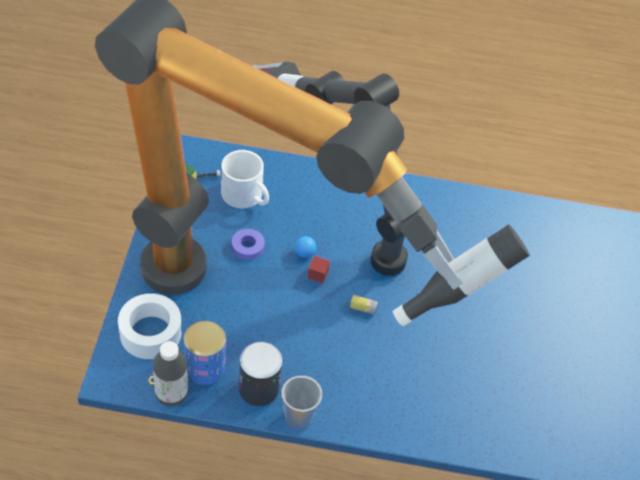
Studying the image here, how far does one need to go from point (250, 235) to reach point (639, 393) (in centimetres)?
82.1

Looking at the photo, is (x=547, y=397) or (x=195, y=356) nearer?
(x=195, y=356)

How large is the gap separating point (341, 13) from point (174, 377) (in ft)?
7.992

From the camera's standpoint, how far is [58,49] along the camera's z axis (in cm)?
370.1

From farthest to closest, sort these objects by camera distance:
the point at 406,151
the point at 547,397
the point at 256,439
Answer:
the point at 406,151 → the point at 256,439 → the point at 547,397

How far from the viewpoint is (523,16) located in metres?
4.031

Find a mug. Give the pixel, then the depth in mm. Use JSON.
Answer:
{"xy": [243, 189], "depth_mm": 2133}

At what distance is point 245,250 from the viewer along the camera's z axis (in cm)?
208.9

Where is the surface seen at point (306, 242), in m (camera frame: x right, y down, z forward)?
(-0.027, 0.005, 2.085)

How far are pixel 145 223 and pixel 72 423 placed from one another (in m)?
1.114

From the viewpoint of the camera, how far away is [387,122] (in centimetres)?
158.7

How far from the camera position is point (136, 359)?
6.351ft

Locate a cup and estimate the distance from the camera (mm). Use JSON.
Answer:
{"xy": [301, 399], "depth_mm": 1888}

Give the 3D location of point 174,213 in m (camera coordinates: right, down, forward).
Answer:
(-0.261, -0.048, 1.865)

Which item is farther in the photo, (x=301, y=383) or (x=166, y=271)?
(x=166, y=271)

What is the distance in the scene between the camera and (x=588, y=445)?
1904 mm

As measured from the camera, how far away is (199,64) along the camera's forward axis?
1.582 m

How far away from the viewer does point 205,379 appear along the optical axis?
1895 mm

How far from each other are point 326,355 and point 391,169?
0.521 meters
